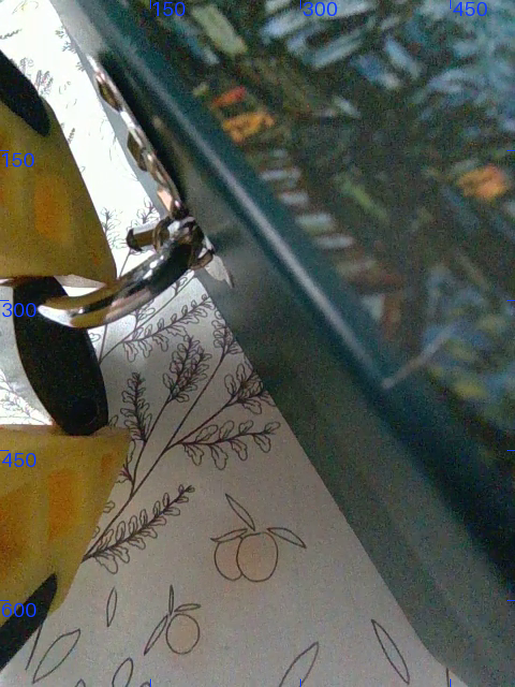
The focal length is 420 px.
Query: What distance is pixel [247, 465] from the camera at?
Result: 95 millimetres
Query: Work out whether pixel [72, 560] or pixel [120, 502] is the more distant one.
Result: Pixel [120, 502]
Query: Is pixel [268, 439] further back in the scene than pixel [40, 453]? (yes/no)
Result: Yes
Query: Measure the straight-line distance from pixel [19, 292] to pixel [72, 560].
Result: 46 millimetres
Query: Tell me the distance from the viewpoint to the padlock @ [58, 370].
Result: 77 millimetres
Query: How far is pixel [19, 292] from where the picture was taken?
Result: 72 millimetres
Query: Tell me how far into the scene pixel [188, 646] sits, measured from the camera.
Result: 82 millimetres
